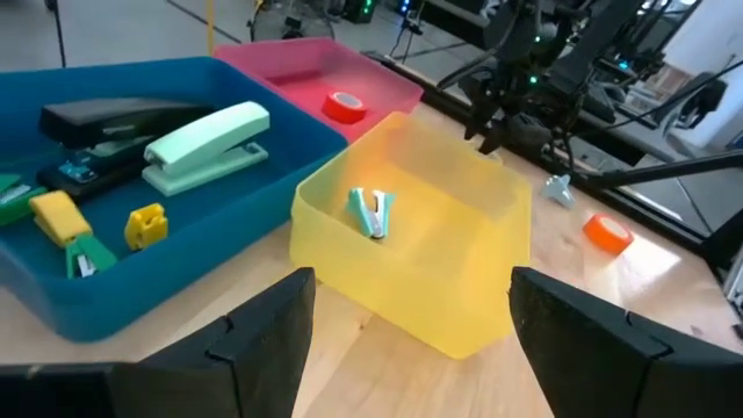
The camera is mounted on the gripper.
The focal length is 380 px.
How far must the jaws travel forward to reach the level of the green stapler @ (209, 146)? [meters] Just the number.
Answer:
0.224
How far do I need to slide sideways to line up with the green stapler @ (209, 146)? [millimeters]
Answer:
152 to the left
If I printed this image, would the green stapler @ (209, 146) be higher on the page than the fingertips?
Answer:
yes
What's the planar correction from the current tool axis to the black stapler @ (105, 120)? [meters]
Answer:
0.206 to the left; 0.027 up
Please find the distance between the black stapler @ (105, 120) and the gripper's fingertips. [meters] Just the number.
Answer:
0.275
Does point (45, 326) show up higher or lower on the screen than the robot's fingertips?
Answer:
lower
